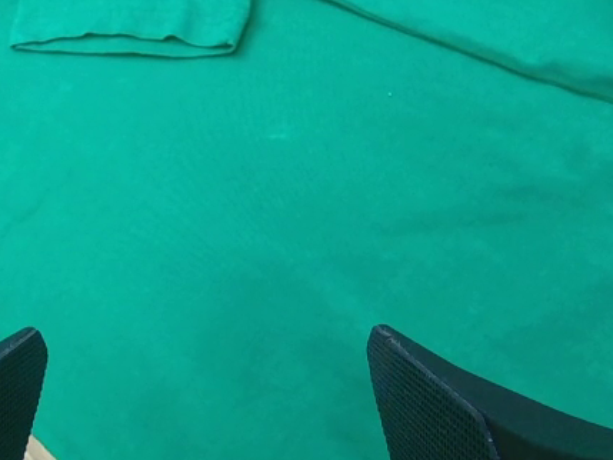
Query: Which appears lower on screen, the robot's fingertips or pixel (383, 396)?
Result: pixel (383, 396)
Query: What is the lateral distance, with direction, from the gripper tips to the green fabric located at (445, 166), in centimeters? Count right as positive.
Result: 11.3
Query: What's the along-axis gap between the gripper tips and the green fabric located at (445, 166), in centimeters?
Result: 12.9
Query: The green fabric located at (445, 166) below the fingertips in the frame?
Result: no
